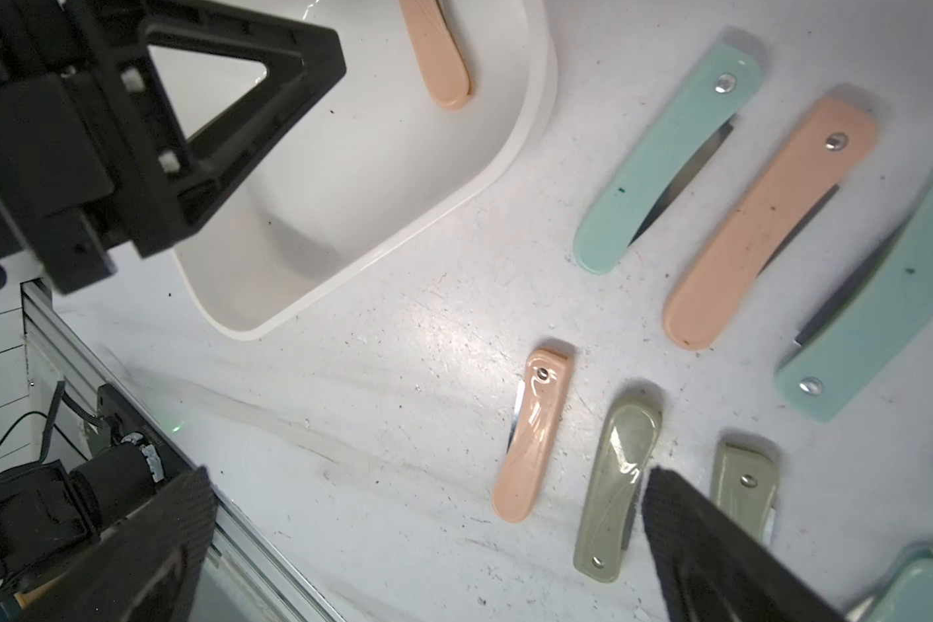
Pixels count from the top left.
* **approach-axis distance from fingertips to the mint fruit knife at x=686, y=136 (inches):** 4.5
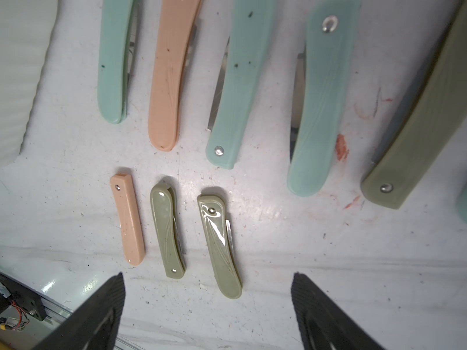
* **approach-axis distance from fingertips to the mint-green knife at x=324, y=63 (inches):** 1.9
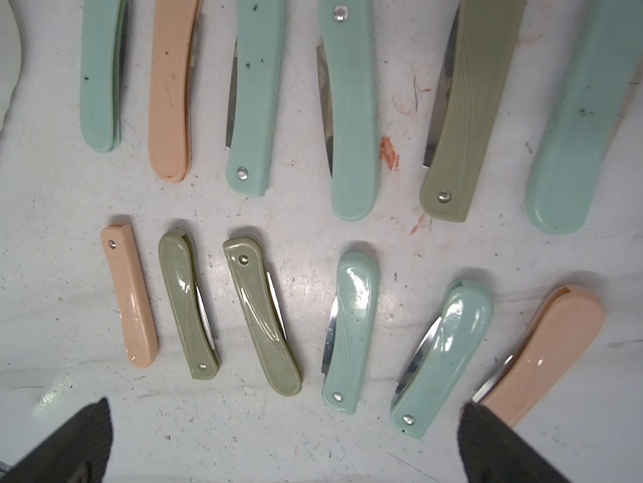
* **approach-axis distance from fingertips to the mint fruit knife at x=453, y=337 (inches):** 3.0
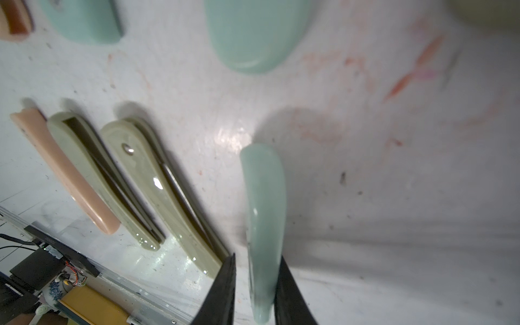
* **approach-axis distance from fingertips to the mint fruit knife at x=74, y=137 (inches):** 0.8
